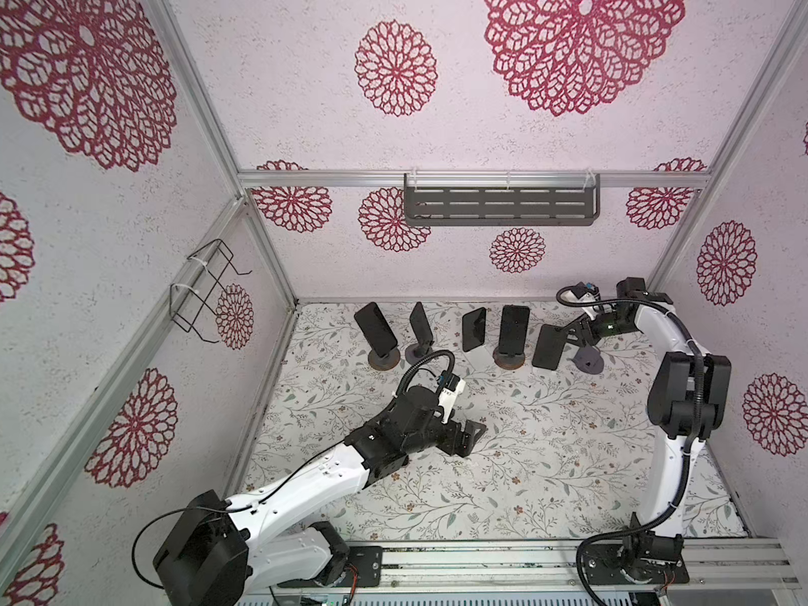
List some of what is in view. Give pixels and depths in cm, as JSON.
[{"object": "wooden round stand grey plate", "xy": [508, 362], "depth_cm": 108.1}, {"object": "wooden round phone stand", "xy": [379, 363], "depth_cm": 106.2}, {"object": "white phone stand", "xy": [481, 360], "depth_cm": 108.5}, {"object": "aluminium base rail", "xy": [640, 567], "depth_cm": 69.4}, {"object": "purple round phone stand", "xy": [414, 353], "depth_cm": 108.9}]
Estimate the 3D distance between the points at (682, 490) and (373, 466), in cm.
50.4
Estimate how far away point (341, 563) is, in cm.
66.4
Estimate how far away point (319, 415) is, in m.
0.978
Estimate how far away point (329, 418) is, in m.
0.966
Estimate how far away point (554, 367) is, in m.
1.042
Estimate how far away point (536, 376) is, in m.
1.052
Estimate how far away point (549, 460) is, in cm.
90.3
